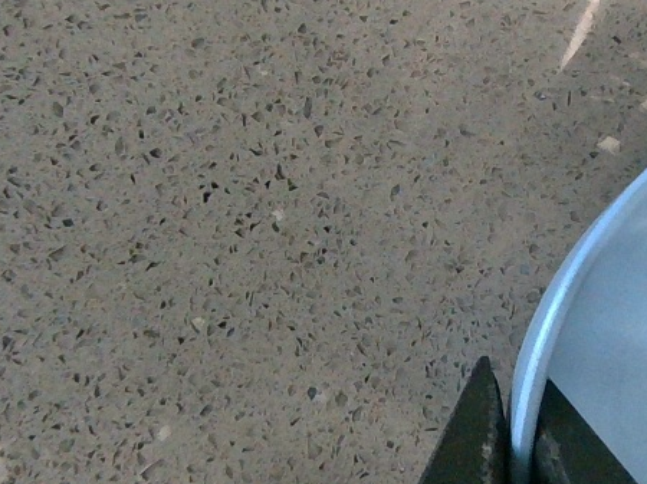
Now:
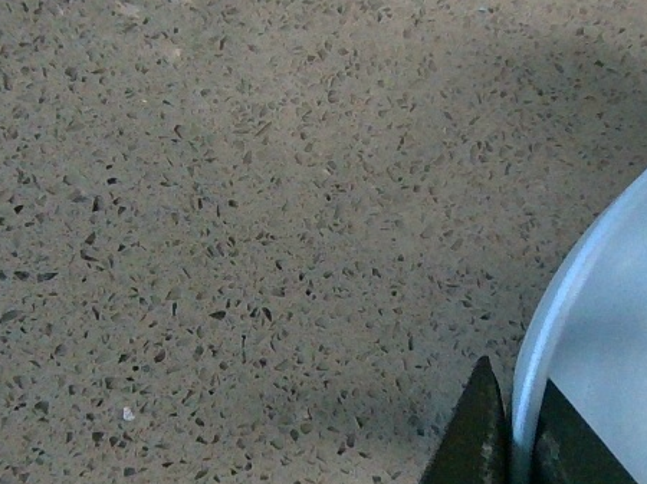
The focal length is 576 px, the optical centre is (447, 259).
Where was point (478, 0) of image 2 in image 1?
out of view
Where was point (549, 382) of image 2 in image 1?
on the gripper
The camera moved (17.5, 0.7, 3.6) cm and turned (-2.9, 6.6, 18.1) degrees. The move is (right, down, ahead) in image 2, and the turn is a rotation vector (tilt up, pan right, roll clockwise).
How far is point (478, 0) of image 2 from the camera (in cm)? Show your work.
Same point in image 1: out of view, so can't triangulate
Depth by eye: about 17.1 cm
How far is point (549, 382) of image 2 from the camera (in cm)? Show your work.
Same point in image 1: it moves with the camera, so can't triangulate
Depth by eye: about 8.8 cm
